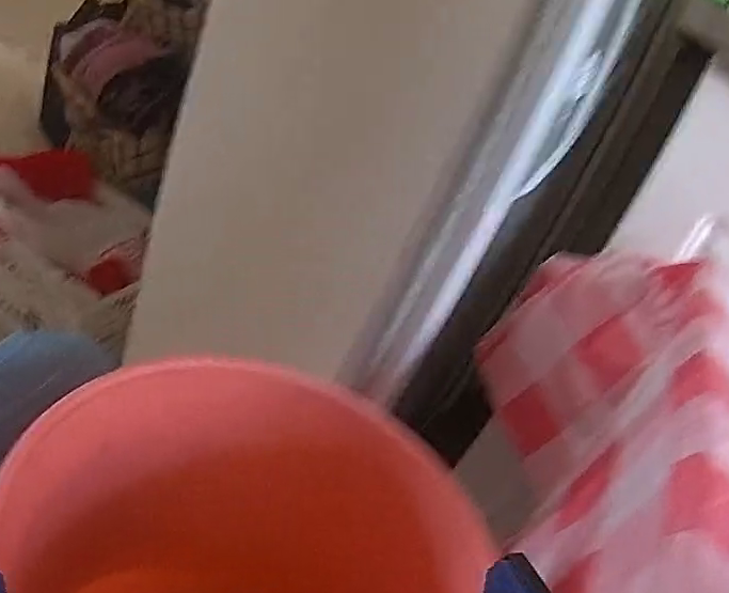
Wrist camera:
What's the camera depth reading for the point at x=289, y=143?
Answer:
403 mm.
ok so the point at x=9, y=35 and the salmon-pink plastic bin at pixel x=248, y=473, which one is further away from the camera in this shot
Answer:
The point at x=9, y=35.
From the camera's point of view, how much farther is the point at x=21, y=247 than the point at x=216, y=336?
Answer:
348 mm.
Camera distance of the point at x=78, y=568?
Answer:
316 mm.
Distance of the point at x=185, y=14 from the lens?
Answer:
1056 mm.
Depth of the point at x=712, y=367 from the viewer?
Answer:
347 mm.
What is the Euclidean distance between the point at x=216, y=336 and the salmon-pink plastic bin at pixel x=248, y=473?
Answer:
181 mm.
